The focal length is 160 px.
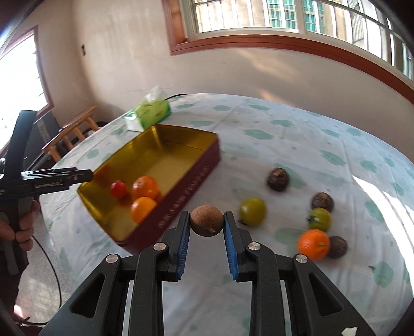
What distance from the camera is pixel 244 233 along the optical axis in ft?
0.30

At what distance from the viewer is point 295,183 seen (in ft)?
0.78

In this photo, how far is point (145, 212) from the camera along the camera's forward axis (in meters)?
0.20

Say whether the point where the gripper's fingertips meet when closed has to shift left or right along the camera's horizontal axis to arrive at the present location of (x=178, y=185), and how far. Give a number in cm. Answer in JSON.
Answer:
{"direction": "left", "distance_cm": 3.6}

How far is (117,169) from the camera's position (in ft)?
0.98

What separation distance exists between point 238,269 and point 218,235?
0.436 feet

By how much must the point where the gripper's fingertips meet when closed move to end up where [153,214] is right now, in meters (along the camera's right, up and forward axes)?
(-0.062, -0.009, 0.046)

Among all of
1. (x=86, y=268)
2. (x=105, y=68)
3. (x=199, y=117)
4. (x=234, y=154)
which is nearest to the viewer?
(x=86, y=268)

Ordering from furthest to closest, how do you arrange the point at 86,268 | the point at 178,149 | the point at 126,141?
the point at 126,141
the point at 178,149
the point at 86,268

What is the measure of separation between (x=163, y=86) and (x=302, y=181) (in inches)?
44.97

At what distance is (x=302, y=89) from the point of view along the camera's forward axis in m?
0.55

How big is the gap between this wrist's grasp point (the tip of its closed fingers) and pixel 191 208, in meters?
0.10

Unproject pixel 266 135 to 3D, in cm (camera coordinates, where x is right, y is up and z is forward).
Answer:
(14.5, 9.6, 34.8)

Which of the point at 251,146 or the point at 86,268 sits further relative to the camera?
the point at 251,146

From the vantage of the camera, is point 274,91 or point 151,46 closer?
point 274,91

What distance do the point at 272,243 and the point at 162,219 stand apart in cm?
14.3

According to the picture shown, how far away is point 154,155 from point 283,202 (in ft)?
0.90

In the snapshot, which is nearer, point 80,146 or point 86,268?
point 86,268

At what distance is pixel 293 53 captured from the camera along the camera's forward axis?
45.6cm

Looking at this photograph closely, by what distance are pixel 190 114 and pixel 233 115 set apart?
0.14m

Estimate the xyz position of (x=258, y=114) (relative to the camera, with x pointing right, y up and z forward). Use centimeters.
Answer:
(15.6, 18.2, 43.3)

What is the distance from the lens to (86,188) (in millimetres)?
242

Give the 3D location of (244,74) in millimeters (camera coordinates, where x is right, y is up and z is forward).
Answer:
(193, 506, 667)

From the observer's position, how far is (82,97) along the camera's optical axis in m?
1.87

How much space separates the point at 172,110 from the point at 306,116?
1.515 feet

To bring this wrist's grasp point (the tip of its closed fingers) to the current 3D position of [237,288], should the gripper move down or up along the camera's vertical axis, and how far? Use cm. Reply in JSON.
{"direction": "down", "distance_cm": 8.9}

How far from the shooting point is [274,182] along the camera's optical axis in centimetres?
22.5
